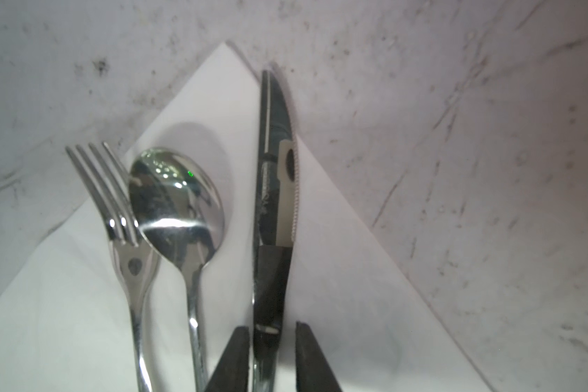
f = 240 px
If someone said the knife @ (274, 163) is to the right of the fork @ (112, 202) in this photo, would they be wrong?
no
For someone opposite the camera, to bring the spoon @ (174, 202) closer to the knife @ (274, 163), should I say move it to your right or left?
left
